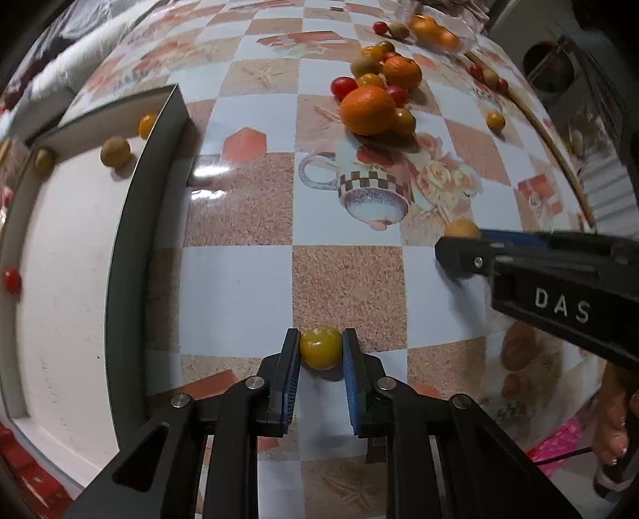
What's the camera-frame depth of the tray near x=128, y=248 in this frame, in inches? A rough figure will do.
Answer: 4 in
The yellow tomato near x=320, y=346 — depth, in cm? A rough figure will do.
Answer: 11 cm
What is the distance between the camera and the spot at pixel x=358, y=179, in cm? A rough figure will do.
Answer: 15 cm
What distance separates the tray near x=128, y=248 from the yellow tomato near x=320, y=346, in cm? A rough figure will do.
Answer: 11 cm
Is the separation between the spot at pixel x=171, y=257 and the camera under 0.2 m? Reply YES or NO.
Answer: YES
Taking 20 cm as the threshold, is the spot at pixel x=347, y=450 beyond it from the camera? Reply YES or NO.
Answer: NO
